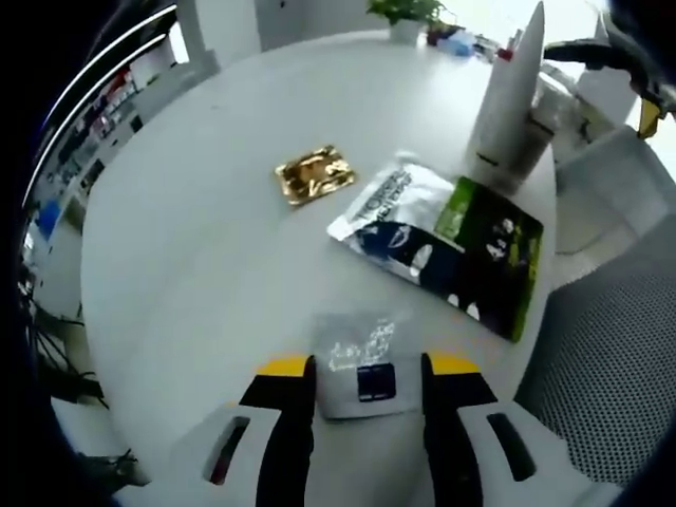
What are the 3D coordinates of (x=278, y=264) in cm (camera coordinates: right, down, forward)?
(-5.6, 0.3, 15.0)

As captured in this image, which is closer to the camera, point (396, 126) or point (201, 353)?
point (201, 353)

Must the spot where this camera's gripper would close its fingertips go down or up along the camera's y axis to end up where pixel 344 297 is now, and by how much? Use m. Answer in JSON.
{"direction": "up", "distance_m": 0.027}

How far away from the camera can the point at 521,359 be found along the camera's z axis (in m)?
0.112

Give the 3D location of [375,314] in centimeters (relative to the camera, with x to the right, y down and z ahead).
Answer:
(1.0, 3.3, 13.3)

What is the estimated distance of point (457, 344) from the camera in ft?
0.399

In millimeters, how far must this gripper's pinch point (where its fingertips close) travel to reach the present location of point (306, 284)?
50

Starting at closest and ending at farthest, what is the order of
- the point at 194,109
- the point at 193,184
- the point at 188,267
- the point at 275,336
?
the point at 275,336 < the point at 188,267 < the point at 193,184 < the point at 194,109

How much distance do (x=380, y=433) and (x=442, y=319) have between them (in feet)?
0.261

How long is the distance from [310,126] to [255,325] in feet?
0.738

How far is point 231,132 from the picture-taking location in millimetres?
243

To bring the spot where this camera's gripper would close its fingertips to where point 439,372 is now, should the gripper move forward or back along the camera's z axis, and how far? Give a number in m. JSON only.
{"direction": "back", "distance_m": 0.042}

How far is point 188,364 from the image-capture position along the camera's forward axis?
11.6 centimetres

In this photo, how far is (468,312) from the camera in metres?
0.129

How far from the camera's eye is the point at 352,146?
0.205 m

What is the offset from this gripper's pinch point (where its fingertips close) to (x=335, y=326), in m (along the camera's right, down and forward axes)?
(-0.011, -0.010, 0.006)

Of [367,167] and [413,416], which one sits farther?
[367,167]

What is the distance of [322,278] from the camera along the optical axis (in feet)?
0.474

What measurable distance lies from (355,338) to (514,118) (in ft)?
0.617

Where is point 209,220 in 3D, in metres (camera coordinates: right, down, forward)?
(-0.138, -0.037, 0.172)

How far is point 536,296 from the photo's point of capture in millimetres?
131

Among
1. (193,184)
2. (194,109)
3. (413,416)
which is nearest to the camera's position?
(413,416)

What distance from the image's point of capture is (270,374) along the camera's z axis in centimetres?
8.1

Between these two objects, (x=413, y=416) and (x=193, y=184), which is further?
(x=193, y=184)

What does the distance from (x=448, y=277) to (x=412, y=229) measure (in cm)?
4.2

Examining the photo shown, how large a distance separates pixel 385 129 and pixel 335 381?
0.244 meters

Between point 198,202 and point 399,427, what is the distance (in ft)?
0.855
